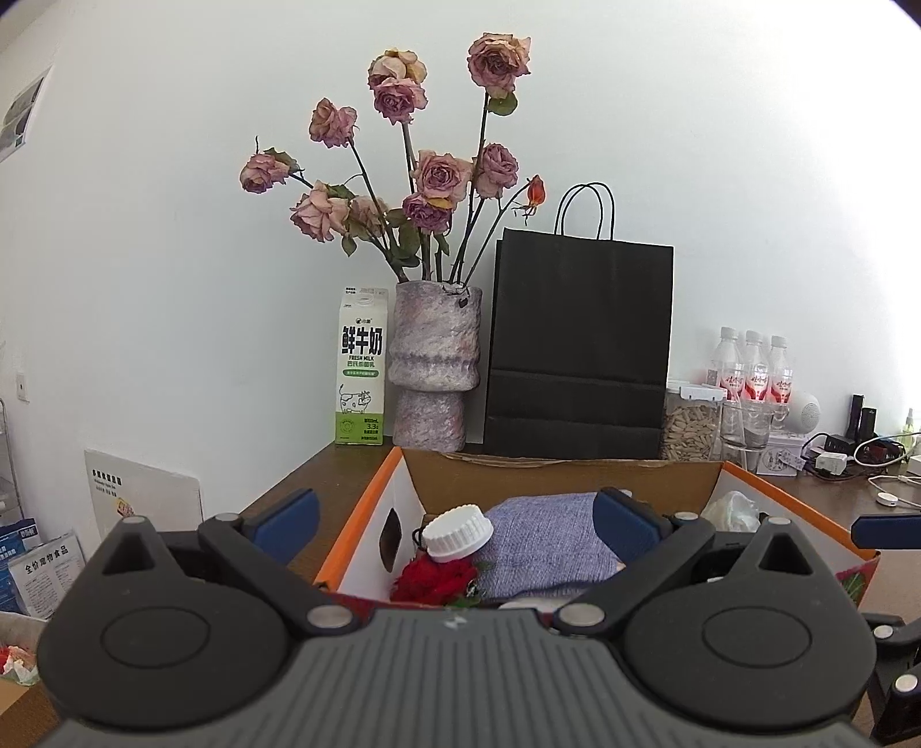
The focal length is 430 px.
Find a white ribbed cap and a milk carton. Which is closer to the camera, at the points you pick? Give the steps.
White ribbed cap: at (461, 531), depth ~ 22.7 cm
Milk carton: at (362, 312), depth ~ 60.4 cm
Comparison: 22.7 < 60.4
Closer: white ribbed cap
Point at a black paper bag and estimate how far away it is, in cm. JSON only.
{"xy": [580, 310], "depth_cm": 57.0}
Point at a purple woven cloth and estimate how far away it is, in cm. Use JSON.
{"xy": [545, 546], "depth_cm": 22.6}
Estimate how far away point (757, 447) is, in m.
0.519
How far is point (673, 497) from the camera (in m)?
0.376
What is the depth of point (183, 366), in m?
0.737
